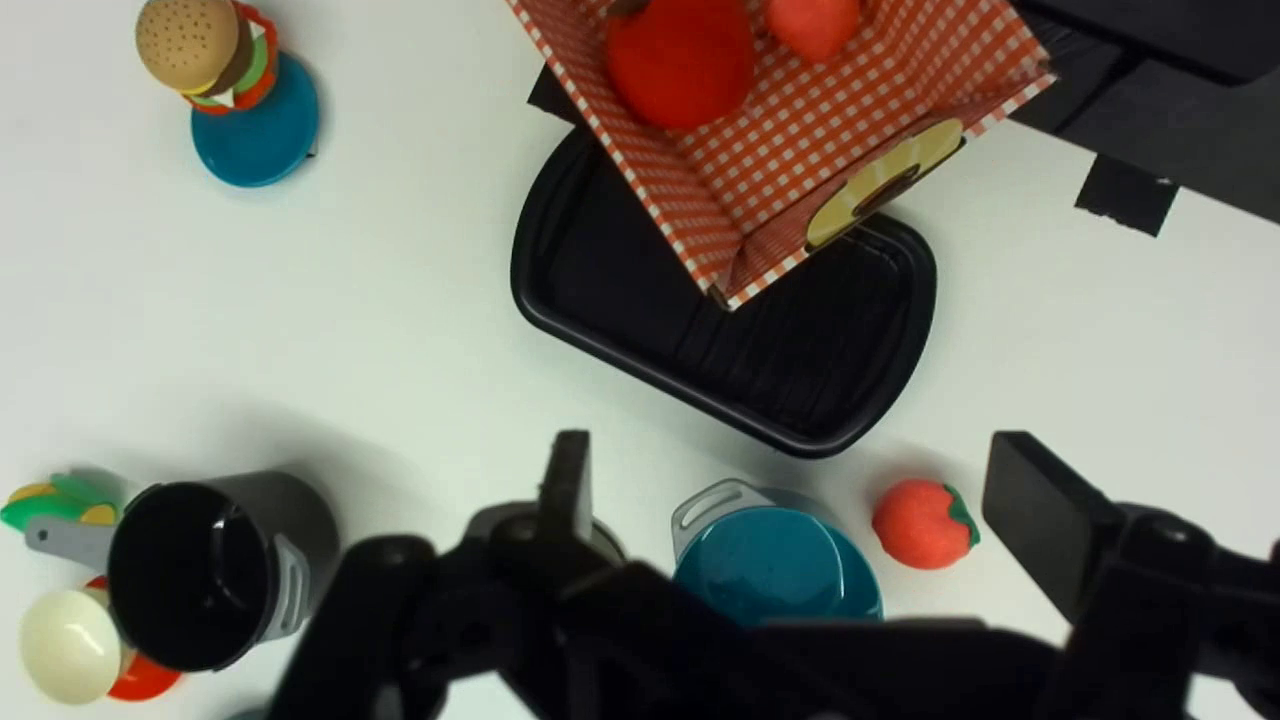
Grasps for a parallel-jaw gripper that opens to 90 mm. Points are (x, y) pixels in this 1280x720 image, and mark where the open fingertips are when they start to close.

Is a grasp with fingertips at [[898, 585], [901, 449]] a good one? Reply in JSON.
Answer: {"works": false, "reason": "blocked"}

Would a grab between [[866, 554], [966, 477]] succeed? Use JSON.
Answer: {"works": false, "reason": "blocked"}

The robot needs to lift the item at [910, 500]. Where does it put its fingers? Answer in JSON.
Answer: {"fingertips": [[904, 444], [929, 590]]}

